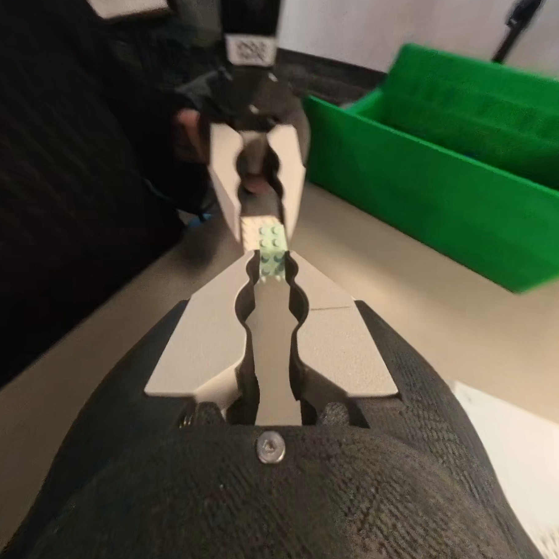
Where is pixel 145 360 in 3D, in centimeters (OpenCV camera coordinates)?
(-3.9, 2.4, 7.2)

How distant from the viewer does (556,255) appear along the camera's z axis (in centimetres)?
20.0

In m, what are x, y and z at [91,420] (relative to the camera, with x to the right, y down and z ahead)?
(-0.044, 0.033, 0.058)

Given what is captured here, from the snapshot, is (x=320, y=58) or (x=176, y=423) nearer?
(x=176, y=423)

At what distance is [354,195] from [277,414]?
0.247 m

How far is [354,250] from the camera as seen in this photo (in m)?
0.276

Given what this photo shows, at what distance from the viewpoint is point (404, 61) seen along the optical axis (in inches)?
13.34

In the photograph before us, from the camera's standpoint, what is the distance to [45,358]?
21.1 centimetres

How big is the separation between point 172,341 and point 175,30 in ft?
10.430

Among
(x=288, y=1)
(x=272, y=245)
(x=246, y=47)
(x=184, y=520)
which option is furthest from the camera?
(x=288, y=1)

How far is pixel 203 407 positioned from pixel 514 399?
0.252 metres

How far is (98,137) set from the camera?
211 millimetres

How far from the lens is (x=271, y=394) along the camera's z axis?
199 millimetres

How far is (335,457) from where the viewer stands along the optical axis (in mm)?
50

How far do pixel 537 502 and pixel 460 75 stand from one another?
0.421 m

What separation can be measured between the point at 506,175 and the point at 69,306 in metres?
0.366

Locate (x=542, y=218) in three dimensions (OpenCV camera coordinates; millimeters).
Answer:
(195, -46, 188)

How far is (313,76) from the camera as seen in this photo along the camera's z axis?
2.238 m

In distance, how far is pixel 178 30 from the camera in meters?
2.158

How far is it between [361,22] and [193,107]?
2.674 metres

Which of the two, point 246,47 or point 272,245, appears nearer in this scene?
point 272,245

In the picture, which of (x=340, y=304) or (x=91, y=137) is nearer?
(x=340, y=304)

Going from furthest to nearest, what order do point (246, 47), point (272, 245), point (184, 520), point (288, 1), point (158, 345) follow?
point (288, 1)
point (246, 47)
point (272, 245)
point (158, 345)
point (184, 520)
